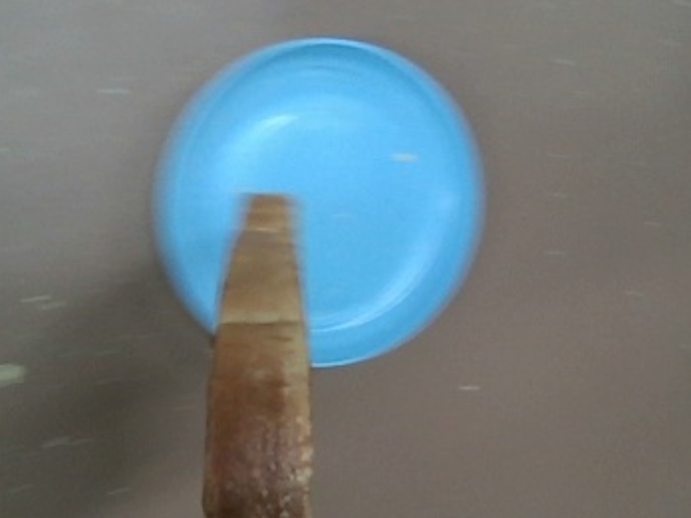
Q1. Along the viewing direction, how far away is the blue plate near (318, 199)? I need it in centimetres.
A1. Approximately 48.8 centimetres

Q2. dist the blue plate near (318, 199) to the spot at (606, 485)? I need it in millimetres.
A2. Approximately 337 millimetres

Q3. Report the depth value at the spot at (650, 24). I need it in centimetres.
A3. Approximately 56.4 centimetres

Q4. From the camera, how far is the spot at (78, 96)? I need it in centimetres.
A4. Approximately 43.5 centimetres

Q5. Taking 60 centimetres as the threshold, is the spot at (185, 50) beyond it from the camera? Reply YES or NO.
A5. NO

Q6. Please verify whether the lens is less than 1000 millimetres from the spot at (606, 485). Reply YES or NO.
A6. YES

